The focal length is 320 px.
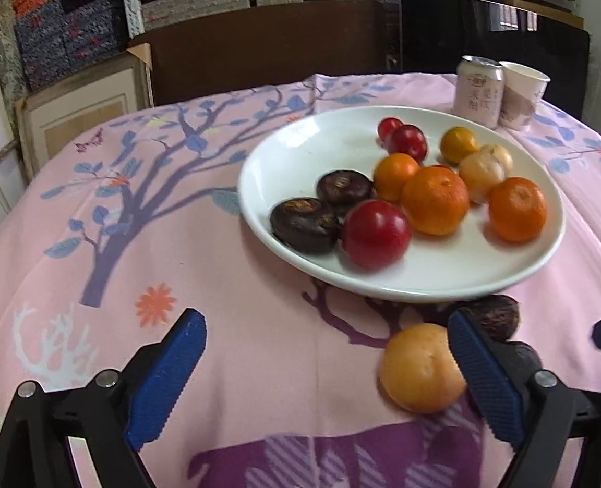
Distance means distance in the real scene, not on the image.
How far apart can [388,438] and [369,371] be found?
0.038 metres

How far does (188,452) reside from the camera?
128 mm

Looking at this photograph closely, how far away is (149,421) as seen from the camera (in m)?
0.071

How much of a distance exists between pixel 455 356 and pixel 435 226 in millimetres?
109

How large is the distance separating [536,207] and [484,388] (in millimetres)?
156

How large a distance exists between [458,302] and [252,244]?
14.5cm

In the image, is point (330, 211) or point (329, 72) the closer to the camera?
point (330, 211)

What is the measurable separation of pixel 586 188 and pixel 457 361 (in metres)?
0.298

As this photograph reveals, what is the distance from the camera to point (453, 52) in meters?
0.883

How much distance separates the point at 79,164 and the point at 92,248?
228 millimetres

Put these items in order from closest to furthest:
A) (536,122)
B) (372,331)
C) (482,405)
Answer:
(482,405)
(372,331)
(536,122)

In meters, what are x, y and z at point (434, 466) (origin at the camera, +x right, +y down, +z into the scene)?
(0.059, 0.105, 0.113)

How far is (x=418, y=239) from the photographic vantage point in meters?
0.209

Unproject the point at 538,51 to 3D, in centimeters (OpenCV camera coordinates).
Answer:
(94.7, -77.0, 84.6)

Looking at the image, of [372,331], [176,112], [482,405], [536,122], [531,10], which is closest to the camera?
[482,405]

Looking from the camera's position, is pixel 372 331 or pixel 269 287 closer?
pixel 372 331

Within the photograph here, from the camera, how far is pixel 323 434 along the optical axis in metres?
0.134

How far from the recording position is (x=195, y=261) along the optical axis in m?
0.223

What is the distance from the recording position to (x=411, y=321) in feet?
0.566

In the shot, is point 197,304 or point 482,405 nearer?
point 482,405

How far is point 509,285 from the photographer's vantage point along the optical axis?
0.139m

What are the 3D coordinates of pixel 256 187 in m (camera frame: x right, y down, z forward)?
(-0.033, -0.042, 0.236)

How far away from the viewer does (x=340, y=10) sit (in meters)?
0.863
